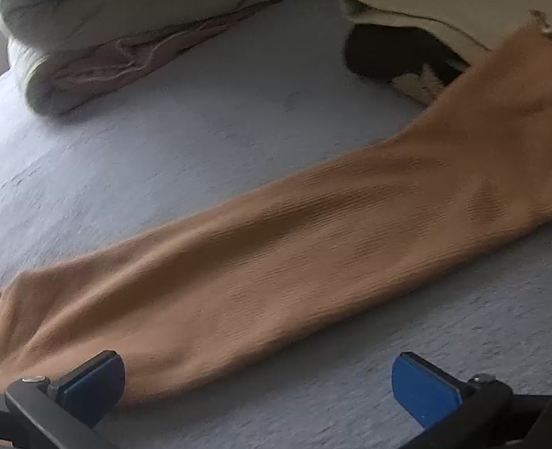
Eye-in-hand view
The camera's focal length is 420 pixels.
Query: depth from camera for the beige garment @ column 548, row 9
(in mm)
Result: 217 mm
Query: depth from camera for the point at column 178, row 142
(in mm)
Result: 333 mm
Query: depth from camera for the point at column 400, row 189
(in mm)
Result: 213 mm
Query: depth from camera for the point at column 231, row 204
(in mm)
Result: 245 mm
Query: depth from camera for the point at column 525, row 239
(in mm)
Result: 174 mm
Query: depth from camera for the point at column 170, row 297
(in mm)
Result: 212 mm
